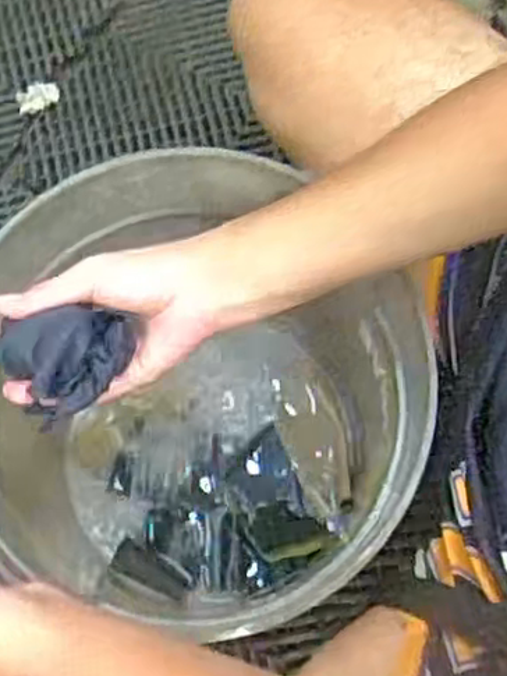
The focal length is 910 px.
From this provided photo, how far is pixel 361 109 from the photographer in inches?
24.51

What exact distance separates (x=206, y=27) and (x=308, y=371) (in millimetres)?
401

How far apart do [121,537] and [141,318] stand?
12.03 inches

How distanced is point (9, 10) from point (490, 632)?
2.677 feet

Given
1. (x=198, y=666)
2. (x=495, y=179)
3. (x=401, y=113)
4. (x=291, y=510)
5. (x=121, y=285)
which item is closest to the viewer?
(x=198, y=666)

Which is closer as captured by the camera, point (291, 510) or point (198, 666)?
point (198, 666)

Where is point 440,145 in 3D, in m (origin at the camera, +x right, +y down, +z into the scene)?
(0.101, -0.104, 0.494)

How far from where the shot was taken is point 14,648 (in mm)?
459

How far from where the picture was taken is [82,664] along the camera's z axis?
0.451 m

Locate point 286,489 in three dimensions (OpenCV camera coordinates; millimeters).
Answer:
(28, 132, 807)

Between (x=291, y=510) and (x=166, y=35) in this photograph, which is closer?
(x=291, y=510)

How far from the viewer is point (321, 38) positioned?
642 mm

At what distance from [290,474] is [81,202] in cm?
32.0

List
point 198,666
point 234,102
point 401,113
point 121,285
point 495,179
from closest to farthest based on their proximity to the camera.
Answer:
point 198,666, point 495,179, point 121,285, point 401,113, point 234,102

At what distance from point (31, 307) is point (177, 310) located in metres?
0.092

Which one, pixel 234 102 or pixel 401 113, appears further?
pixel 234 102

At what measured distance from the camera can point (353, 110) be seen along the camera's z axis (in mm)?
626

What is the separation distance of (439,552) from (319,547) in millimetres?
218

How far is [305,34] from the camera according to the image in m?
0.650

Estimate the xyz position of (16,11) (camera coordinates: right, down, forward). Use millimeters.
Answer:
(-265, -364, 992)

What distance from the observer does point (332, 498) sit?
0.798 meters

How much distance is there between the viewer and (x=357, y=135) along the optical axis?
0.626 meters

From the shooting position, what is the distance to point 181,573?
0.780m
